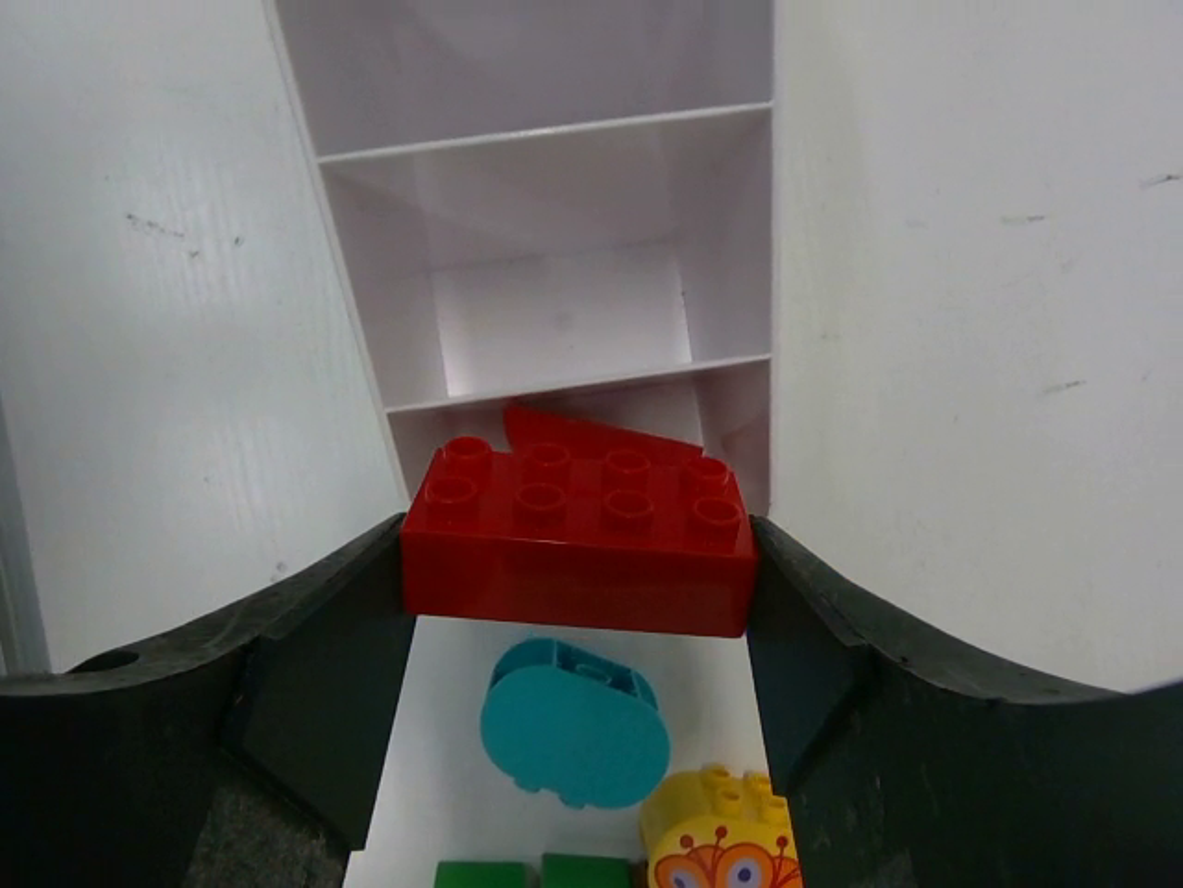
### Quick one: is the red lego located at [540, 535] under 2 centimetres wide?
No

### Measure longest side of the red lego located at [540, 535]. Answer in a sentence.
It comes to about 6.2 centimetres.

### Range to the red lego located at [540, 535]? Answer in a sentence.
I'd estimate 12.8 centimetres.

